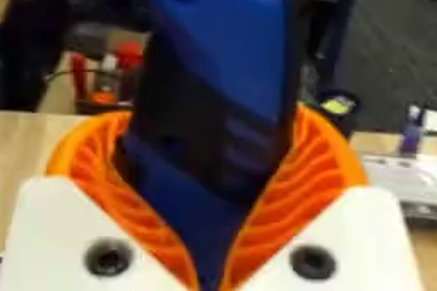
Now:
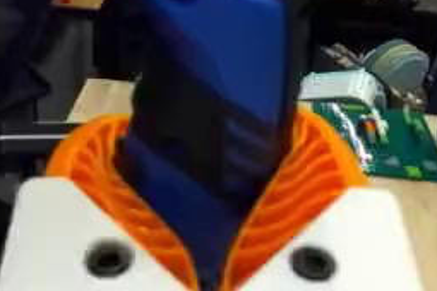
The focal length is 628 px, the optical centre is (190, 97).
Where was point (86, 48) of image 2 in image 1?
out of view
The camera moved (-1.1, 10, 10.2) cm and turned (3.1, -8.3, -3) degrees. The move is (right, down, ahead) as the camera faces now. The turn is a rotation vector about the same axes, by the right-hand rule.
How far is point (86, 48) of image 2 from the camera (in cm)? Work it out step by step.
In image 1: out of view, so can't triangulate
Estimated depth ≈ 215.6 cm
